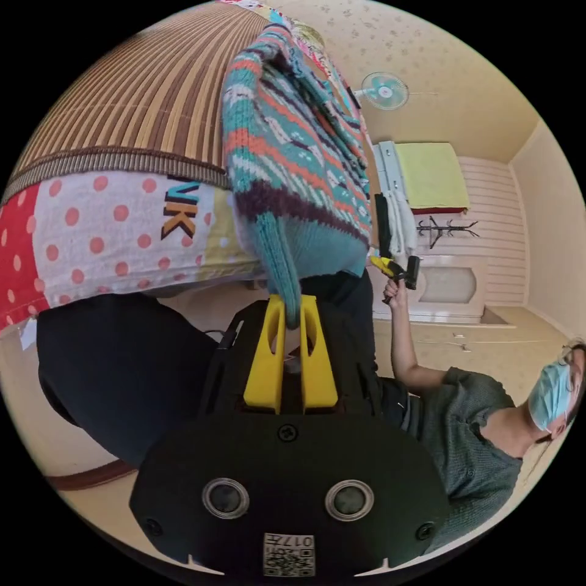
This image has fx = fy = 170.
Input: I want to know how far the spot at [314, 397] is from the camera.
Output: 6.3 cm
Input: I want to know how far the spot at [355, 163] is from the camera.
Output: 44.1 cm
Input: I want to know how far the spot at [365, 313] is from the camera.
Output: 68.0 cm
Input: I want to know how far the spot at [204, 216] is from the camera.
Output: 12.1 cm
